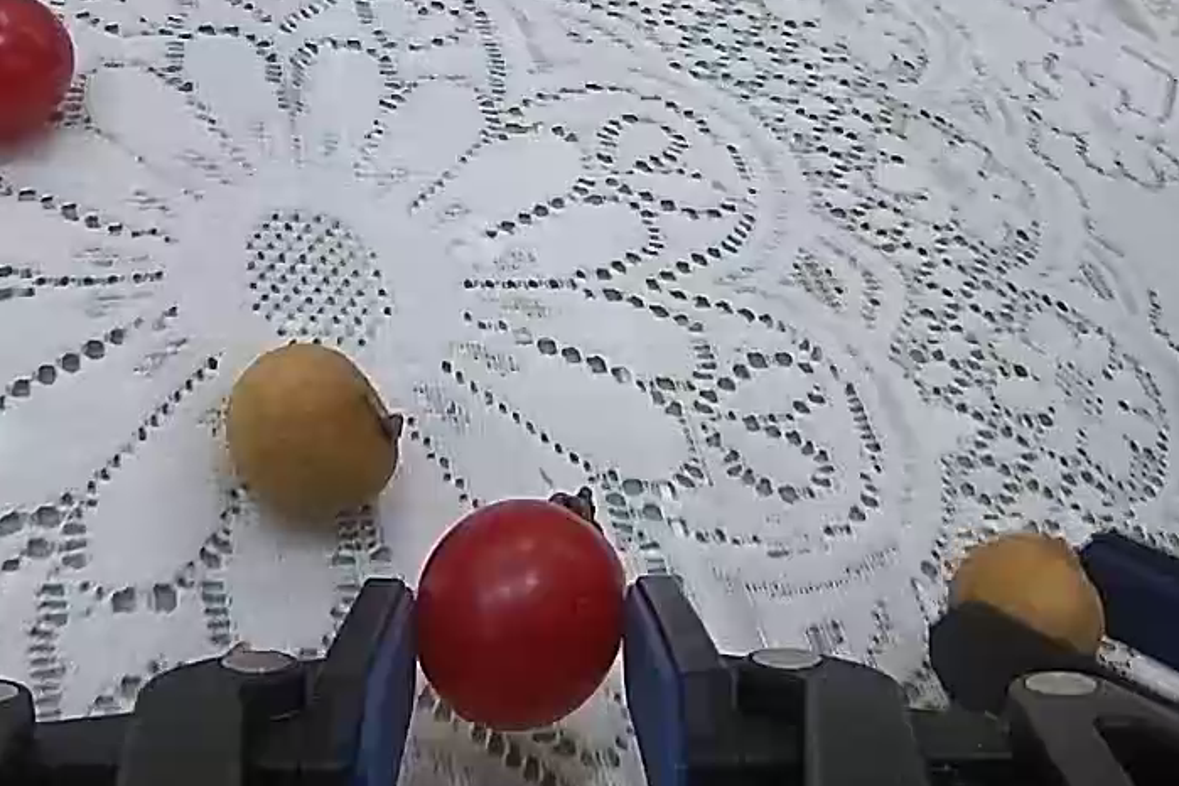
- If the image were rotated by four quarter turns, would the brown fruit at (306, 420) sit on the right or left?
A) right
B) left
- B)
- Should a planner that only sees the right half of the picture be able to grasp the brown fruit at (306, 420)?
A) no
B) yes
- A)
